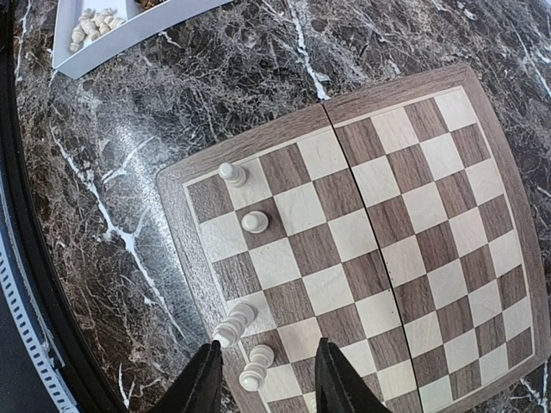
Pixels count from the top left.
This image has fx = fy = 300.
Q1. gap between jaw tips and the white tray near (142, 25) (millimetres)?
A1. approx. 310 millimetres

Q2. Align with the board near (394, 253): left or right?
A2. right

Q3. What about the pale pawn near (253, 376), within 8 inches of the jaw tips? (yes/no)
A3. yes

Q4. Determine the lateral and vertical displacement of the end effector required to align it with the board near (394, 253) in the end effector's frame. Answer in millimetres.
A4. right 90 millimetres, down 26 millimetres

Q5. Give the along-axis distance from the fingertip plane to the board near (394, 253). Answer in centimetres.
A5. approx. 10.0 centimetres

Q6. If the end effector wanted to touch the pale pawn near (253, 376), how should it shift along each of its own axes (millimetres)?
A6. left 9 millimetres, down 74 millimetres, forward 37 millimetres

